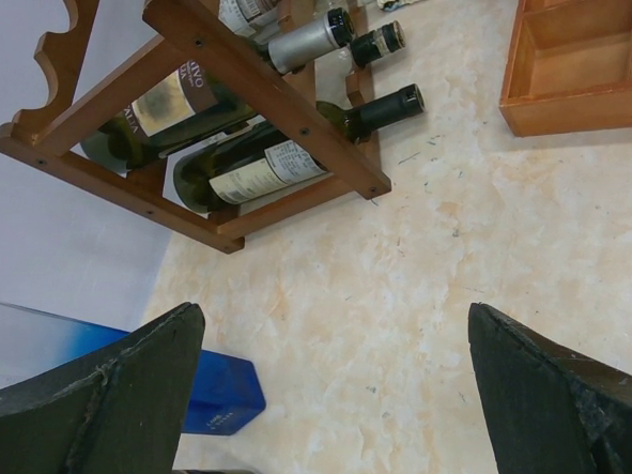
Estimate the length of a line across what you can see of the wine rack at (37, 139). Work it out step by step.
Actual size ≈ 34.8 cm
Opposite edges: (38, 44), (374, 197)
Apparent size = sqrt((374 - 38)^2 + (197 - 44)^2) = 369 px
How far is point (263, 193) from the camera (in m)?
0.518
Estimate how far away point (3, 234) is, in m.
0.542
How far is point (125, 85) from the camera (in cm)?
33.1
